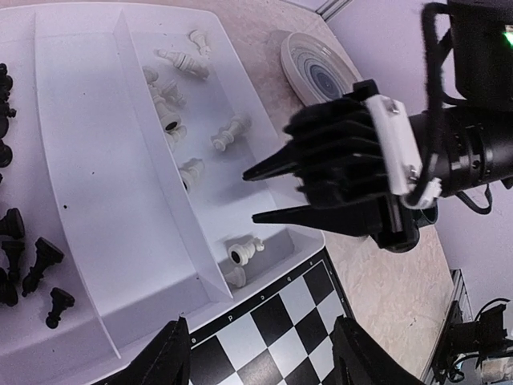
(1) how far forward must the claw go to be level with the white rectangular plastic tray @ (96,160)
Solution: 108 mm
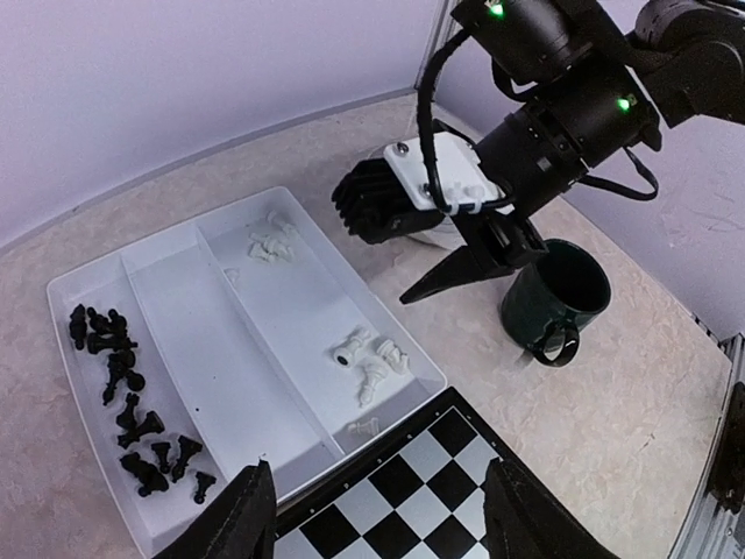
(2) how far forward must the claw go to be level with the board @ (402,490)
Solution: 119 mm
